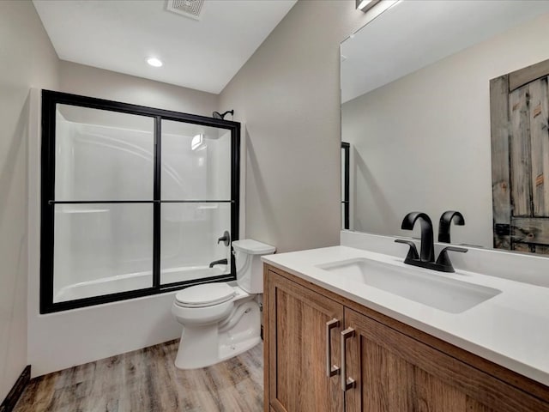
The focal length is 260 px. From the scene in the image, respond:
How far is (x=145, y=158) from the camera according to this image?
7.93 ft

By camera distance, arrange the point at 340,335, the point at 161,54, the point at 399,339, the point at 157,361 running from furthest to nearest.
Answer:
1. the point at 161,54
2. the point at 157,361
3. the point at 340,335
4. the point at 399,339

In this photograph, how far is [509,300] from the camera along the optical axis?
66 cm

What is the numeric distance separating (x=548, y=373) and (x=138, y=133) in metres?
2.87

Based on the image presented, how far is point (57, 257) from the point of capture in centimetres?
197

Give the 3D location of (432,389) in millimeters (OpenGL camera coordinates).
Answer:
(337, -390, -545)

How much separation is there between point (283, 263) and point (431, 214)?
0.65m

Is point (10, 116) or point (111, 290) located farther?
point (111, 290)

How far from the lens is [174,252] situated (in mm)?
2711

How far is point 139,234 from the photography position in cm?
255

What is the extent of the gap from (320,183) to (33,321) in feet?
6.78

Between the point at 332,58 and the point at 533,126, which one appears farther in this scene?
the point at 332,58

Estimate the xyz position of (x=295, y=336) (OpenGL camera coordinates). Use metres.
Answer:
(0.08, -0.49, -0.96)

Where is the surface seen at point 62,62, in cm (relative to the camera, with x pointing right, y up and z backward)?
(-210, 142, -254)

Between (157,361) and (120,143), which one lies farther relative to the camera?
(120,143)

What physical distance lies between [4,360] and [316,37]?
8.30 ft

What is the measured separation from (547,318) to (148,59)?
315 centimetres

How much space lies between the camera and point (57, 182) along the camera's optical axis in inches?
73.3

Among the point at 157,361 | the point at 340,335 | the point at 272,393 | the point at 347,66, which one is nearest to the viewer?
the point at 340,335

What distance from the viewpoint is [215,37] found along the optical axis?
2135 millimetres

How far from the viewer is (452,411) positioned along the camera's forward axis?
0.51m

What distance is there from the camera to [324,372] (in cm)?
83

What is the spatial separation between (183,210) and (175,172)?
0.40 metres
